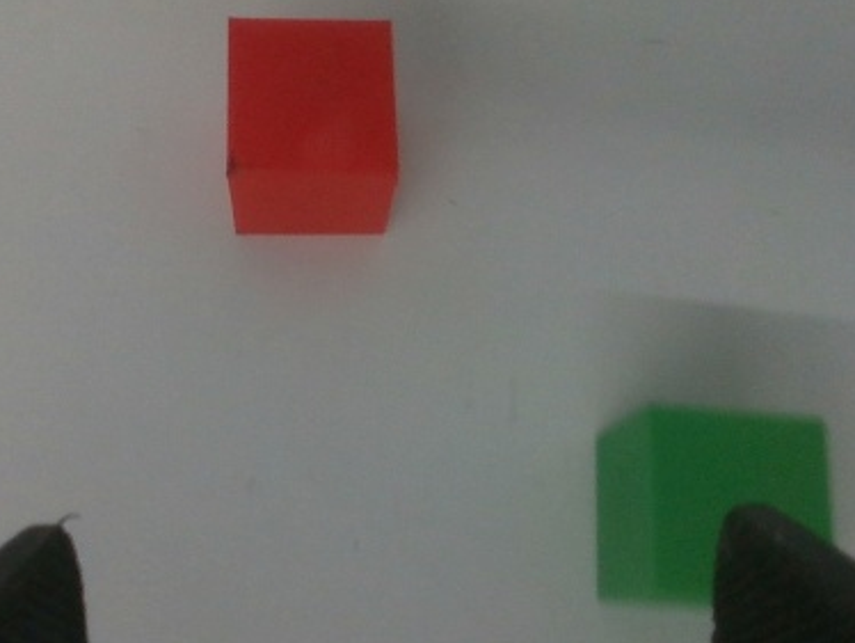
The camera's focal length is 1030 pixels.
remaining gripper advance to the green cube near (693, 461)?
139 millimetres
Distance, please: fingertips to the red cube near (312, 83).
202 millimetres
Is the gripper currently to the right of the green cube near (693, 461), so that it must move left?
no
